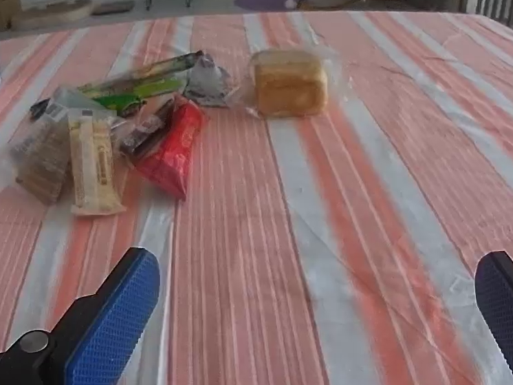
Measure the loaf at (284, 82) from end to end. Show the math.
Actual span ≈ 7.0 cm
Edge pixels: (253, 83), (326, 81)
Apparent span = √((326 − 253)² + (83 − 81)²) = 73 px
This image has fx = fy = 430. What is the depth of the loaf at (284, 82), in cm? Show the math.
Distance = focal length × actual span / apparent span = 430 × 7.0 / 73 = 41.2 cm
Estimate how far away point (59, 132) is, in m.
0.315
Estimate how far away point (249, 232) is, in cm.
28.4
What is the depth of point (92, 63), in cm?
52.3
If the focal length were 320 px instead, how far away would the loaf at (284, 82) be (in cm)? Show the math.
Distance = focal length × actual span / apparent span = 320 × 7.0 / 73 = 30.7 cm
